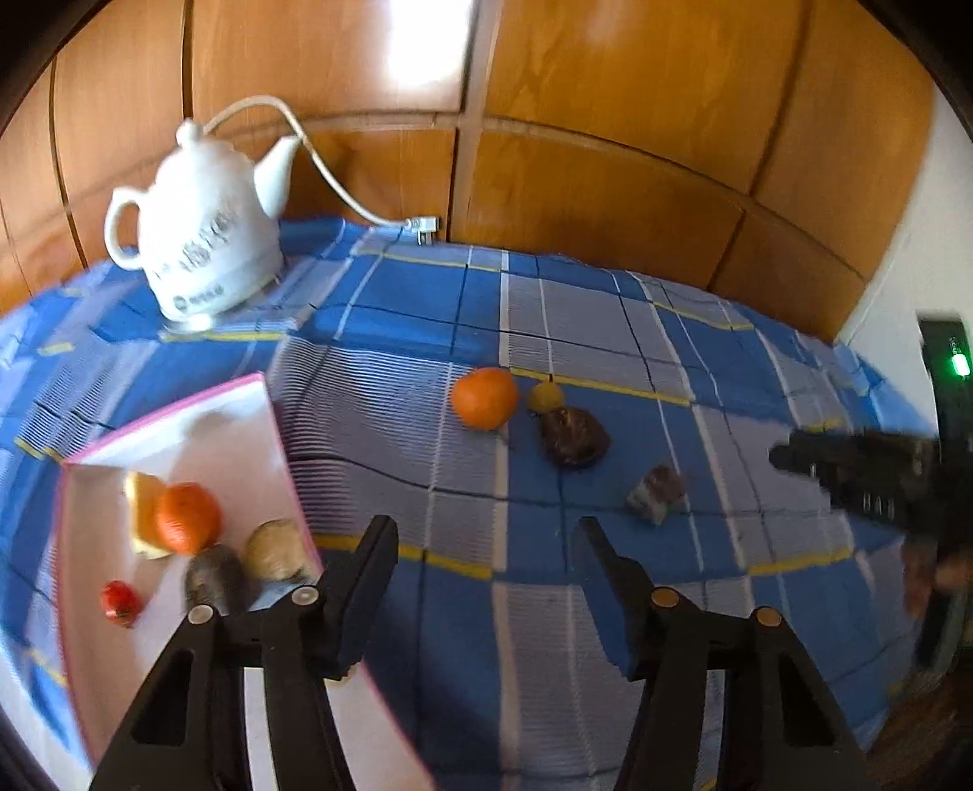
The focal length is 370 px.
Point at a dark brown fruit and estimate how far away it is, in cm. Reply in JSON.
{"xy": [573, 437], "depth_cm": 22.6}
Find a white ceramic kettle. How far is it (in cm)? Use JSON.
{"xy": [204, 244], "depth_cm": 22.2}
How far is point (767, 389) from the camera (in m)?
0.335
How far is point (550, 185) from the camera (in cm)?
37.6
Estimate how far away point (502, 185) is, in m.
0.381
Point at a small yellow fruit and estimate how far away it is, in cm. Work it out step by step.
Pixel: (546, 396)
Edge pixels: (528, 402), (562, 390)
Span in the image = sqrt((562 - 528)**2 + (402 - 390)**2) = 36 px
Real span ~ 2.6 cm
Distance = focal length * real span / span in the image = 370 * 2.6 / 36 = 26.7 cm
